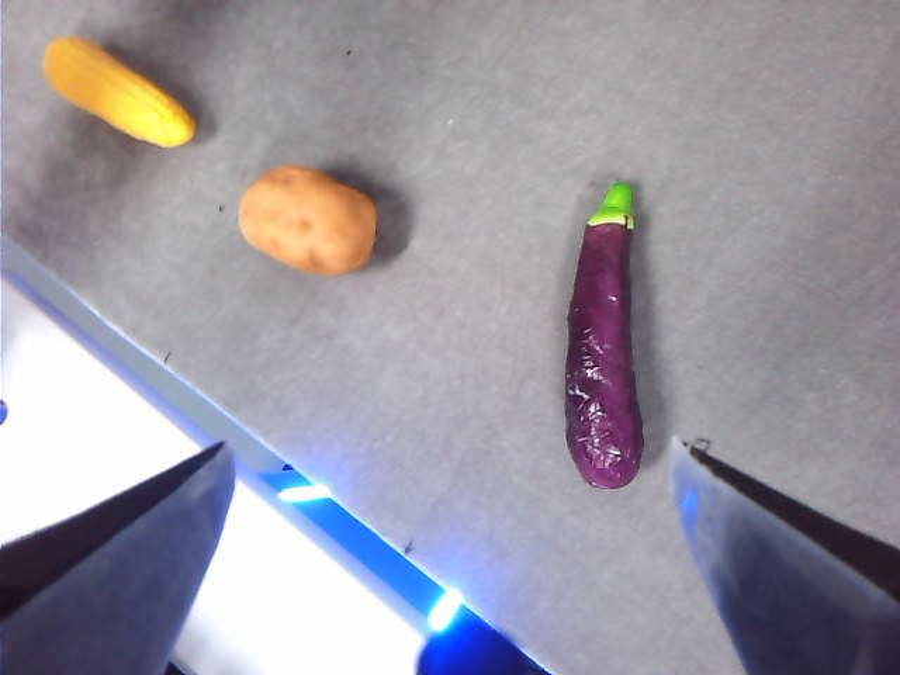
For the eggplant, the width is 3 cm.
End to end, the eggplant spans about 15 cm.
